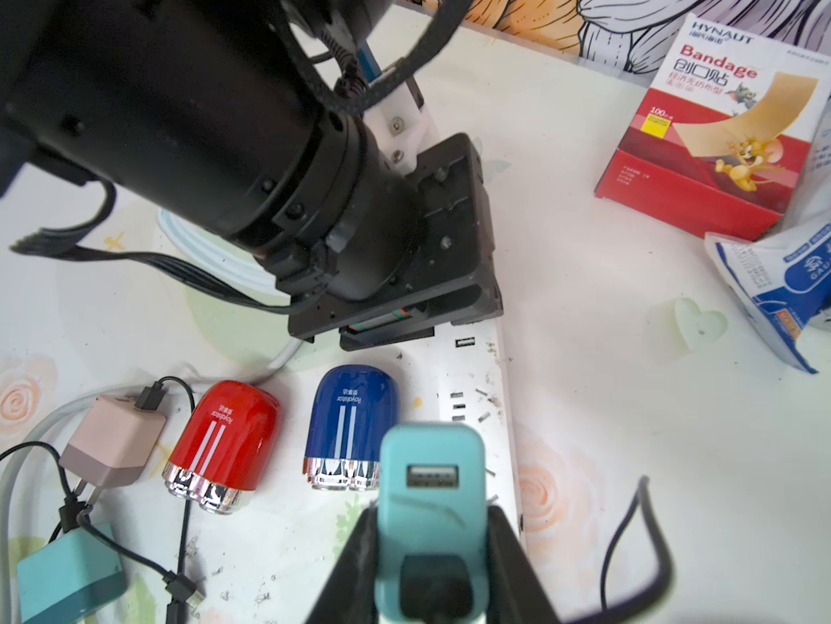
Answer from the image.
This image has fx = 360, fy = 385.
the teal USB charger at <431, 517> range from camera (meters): 0.074
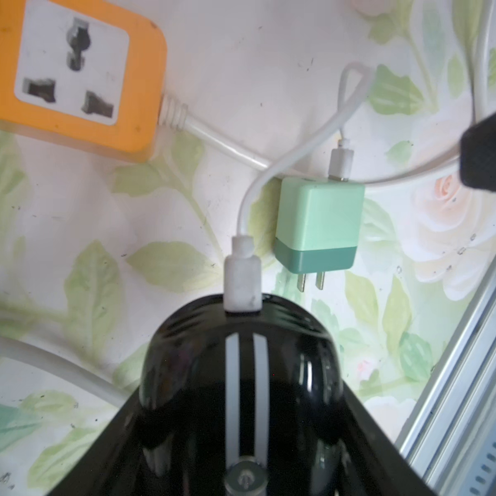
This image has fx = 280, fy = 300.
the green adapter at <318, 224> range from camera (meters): 0.143
